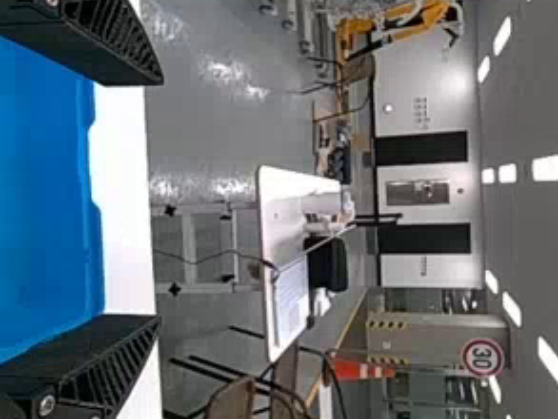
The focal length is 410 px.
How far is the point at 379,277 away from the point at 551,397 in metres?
3.825

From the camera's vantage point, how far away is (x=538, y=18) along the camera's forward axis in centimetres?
475.0

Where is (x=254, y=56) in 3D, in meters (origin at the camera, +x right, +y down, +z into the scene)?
(-0.182, -1.159, 3.104)

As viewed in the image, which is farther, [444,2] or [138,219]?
[444,2]

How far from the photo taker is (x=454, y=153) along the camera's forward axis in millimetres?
7765

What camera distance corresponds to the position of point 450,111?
774.9cm

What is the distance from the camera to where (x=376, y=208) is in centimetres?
839.0

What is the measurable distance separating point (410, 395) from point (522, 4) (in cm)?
705.3

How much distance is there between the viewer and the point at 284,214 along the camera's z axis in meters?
1.418

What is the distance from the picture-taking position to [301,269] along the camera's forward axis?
5.056 ft

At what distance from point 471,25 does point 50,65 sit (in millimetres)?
8749

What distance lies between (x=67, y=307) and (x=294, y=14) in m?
3.844

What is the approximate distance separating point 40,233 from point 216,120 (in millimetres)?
2203

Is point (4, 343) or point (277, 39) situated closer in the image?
point (4, 343)

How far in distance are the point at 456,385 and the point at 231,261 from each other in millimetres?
7091

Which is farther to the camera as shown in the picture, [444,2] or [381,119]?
[381,119]

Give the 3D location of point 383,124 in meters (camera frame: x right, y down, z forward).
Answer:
(2.134, -1.726, 8.196)

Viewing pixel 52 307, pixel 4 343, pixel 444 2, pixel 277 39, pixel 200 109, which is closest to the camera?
pixel 4 343

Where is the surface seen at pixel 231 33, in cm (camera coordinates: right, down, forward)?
(-31.1, -117.2, 273.5)

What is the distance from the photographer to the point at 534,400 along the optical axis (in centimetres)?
560.6

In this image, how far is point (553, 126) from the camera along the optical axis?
4.463 meters

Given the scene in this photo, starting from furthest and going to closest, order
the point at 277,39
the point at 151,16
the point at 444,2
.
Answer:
the point at 444,2 → the point at 277,39 → the point at 151,16

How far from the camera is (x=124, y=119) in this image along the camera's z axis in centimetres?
57.8
